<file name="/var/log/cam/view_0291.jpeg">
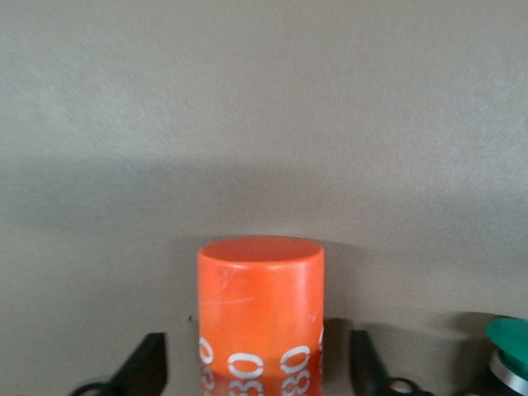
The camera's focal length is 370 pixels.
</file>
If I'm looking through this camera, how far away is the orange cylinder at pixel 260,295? 0.118 m
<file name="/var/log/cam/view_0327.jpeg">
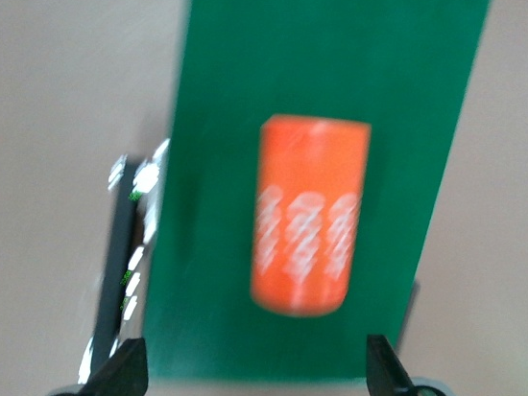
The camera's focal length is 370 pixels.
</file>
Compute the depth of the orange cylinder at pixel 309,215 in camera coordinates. 0.168 m
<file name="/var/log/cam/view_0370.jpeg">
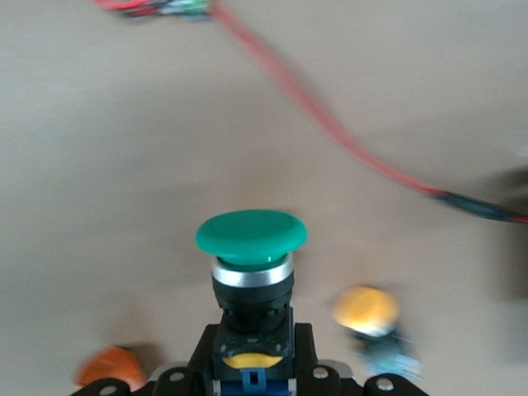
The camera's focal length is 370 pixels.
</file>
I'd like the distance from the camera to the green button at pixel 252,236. 0.122 m
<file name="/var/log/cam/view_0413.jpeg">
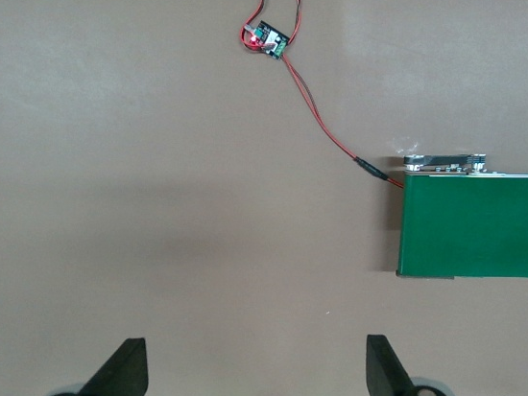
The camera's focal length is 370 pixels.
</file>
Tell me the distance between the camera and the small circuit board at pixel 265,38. 0.537 m
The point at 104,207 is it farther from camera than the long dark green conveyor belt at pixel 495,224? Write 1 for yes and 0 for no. 1
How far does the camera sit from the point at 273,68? 0.556 m
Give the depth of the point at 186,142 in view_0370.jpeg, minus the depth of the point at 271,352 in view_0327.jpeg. 0.042 m
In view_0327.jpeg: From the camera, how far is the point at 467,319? 0.313 m
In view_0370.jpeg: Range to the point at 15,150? 0.267 m
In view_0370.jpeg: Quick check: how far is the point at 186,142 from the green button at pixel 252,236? 0.150 m
